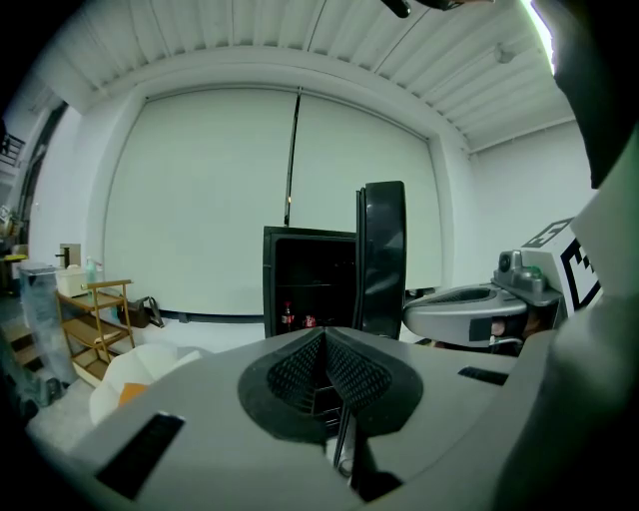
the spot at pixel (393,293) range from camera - 4.6 in
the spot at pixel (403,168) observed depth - 54.4 in
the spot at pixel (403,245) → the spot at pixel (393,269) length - 0.9 in
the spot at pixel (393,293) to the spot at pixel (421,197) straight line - 72.2 in
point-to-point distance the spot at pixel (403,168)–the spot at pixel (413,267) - 42.5 in
